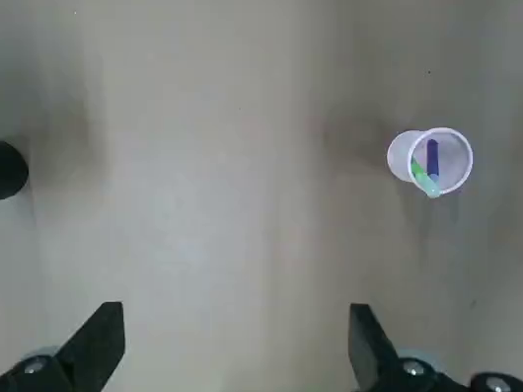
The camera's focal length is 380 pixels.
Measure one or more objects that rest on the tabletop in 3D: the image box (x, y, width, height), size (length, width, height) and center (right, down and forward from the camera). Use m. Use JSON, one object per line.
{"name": "white plastic cup", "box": [387, 127, 86, 68], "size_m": [0.099, 0.088, 0.088], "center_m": [0.242, -0.058, 0.569]}

